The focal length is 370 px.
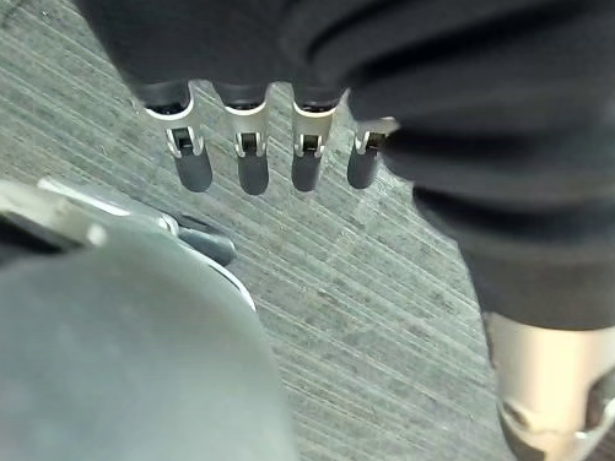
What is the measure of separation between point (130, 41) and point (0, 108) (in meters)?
0.614

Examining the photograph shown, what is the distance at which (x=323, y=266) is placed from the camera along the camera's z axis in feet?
2.025

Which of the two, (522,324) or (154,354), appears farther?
(154,354)

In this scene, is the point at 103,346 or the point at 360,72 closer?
the point at 360,72

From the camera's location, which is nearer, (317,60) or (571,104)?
(571,104)

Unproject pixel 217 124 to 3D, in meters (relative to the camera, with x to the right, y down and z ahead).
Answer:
(-0.133, -0.160, 0.558)

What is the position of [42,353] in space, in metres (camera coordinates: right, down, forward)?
(-0.092, 0.043, 0.130)

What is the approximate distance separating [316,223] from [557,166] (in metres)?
0.539

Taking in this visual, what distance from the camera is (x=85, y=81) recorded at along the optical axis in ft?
1.784

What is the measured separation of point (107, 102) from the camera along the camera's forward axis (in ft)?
1.817

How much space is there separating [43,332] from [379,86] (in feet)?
0.469

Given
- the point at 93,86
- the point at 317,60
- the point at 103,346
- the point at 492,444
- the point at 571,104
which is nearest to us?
the point at 571,104

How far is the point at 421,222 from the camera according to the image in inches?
24.70

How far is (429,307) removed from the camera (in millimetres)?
669

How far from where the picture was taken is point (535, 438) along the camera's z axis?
103 mm

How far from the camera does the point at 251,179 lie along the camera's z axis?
196mm

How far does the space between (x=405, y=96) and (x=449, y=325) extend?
692 millimetres

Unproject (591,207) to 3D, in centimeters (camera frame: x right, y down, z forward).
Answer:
(4.7, -0.4, 6.1)

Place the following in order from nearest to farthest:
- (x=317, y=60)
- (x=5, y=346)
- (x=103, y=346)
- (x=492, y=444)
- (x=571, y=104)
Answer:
(x=571, y=104) < (x=317, y=60) < (x=5, y=346) < (x=103, y=346) < (x=492, y=444)

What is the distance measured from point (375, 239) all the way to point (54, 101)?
1.731 ft

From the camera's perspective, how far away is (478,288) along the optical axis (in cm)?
8.3

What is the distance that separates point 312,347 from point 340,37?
2.060ft

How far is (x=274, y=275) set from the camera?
60.8 centimetres
